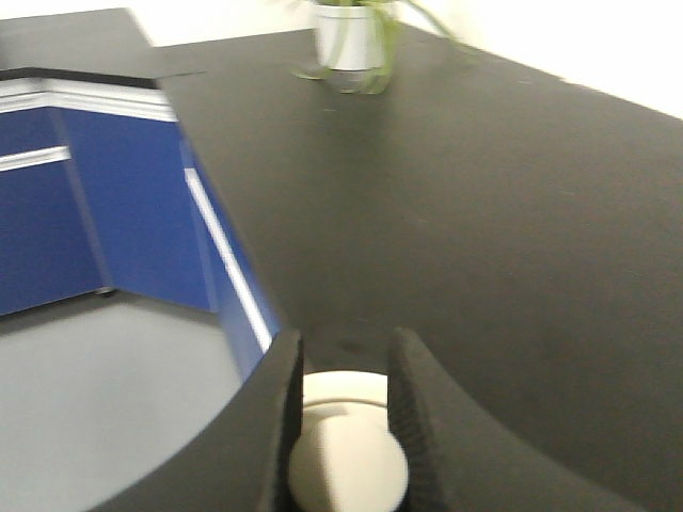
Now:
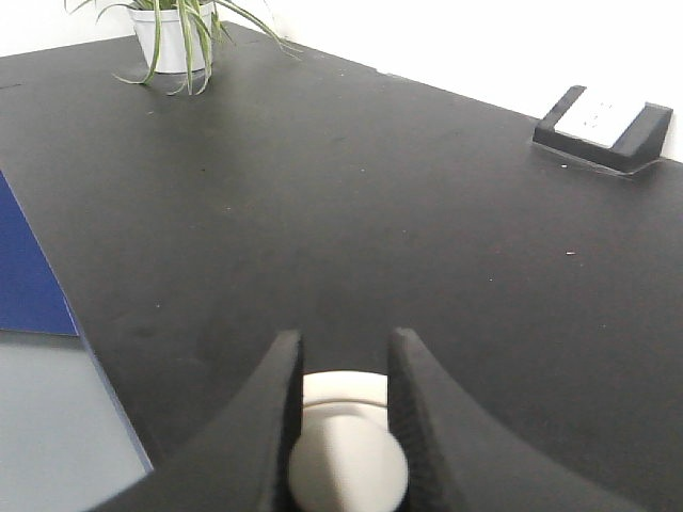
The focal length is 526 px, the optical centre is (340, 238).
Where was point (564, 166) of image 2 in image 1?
out of view
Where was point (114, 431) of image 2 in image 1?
hidden
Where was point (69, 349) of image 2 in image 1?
[204, 324]
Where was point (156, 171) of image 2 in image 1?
[339, 170]
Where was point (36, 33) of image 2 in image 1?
[220, 23]
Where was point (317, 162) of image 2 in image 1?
[508, 177]
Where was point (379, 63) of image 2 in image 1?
[566, 72]
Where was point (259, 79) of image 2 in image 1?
[433, 81]
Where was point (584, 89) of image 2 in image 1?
out of view
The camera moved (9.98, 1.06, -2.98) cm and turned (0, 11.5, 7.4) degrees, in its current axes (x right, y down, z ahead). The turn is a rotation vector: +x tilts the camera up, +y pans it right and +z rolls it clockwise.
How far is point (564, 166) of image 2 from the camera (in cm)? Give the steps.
In image 1: out of view, so can't triangulate
Estimated depth ≈ 72.4 cm
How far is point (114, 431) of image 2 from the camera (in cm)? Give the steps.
In image 1: hidden, so can't triangulate
Estimated depth ≈ 127.2 cm
